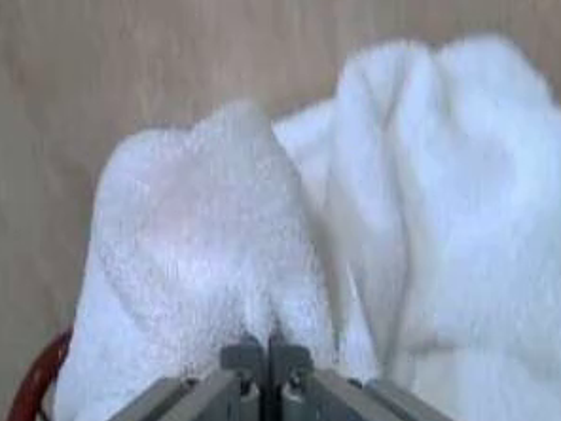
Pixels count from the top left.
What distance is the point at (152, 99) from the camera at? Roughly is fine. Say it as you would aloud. Three hundred fourteen millimetres
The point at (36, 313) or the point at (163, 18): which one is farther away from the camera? The point at (36, 313)
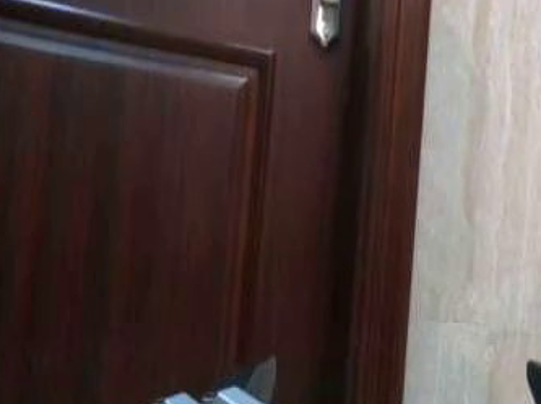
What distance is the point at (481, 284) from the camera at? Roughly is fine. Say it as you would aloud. Six hundred eighty-five millimetres
